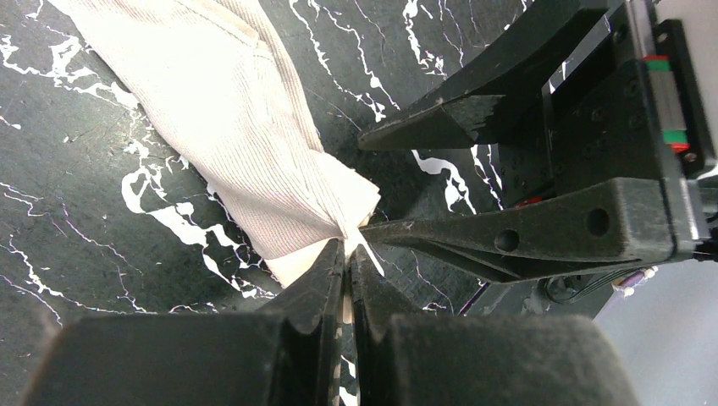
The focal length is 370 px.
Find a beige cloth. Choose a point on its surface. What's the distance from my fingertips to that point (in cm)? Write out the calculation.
Where the fingertips would meet: at (346, 250), depth: about 14.9 cm
Beige cloth: at (196, 54), depth: about 16.1 cm
Forward = object depth - fingertip depth = 16.1 - 14.9 = 1.2 cm
Right of the fingertips: about -6.7 cm
Down from the fingertips: about -8.5 cm
Straight-line distance = sqrt(forward^2 + right^2 + down^2) = sqrt(1.2^2 + (-6.7)^2 + (-8.5)^2) = 10.9 cm
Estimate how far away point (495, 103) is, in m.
0.161
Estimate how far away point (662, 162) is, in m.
0.098
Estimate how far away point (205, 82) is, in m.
0.159
